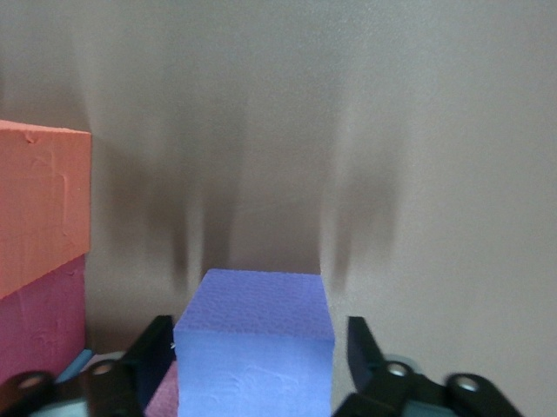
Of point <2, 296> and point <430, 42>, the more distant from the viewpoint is point <430, 42>.
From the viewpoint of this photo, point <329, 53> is 15.7 cm away.
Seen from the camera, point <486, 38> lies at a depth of 15.4 cm.
